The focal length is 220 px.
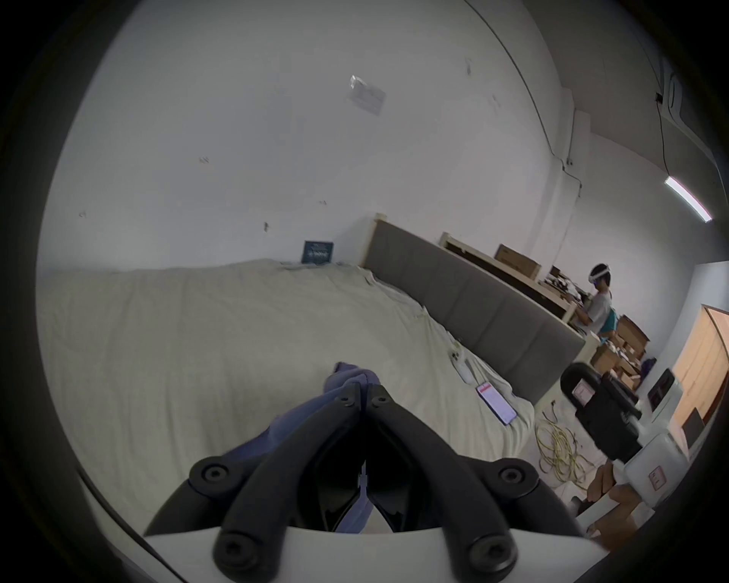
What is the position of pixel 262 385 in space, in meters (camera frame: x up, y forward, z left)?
(-0.209, 0.419, 0.230)

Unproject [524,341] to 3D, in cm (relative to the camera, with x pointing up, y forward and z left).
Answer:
(-16.3, 57.4, -52.4)

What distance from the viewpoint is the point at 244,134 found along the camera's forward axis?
0.644 meters

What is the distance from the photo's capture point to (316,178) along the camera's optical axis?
95.1 cm

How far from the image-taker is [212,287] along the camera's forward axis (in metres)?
0.662

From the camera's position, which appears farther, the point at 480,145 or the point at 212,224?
the point at 480,145

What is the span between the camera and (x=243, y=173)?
2.431 ft

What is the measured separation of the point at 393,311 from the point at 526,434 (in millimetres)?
674

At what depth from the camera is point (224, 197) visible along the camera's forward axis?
74.5cm

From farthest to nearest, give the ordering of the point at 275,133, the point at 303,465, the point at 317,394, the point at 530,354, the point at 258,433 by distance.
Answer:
1. the point at 275,133
2. the point at 530,354
3. the point at 317,394
4. the point at 258,433
5. the point at 303,465

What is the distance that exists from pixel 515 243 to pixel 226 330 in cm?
409.0

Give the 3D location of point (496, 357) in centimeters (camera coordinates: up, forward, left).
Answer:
(-23.2, 64.7, -46.3)

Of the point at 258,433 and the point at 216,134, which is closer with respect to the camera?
the point at 258,433

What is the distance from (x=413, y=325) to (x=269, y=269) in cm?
67.9

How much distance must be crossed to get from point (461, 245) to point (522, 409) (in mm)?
1420

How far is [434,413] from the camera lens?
1.598ft

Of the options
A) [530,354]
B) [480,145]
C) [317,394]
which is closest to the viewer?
[317,394]

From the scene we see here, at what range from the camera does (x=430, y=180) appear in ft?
4.458

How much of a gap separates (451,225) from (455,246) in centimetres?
21.3

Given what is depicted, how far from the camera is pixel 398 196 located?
4.220 ft

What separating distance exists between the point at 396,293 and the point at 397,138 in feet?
2.995

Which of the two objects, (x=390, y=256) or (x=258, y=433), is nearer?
(x=258, y=433)

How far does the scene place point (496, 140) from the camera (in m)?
1.516
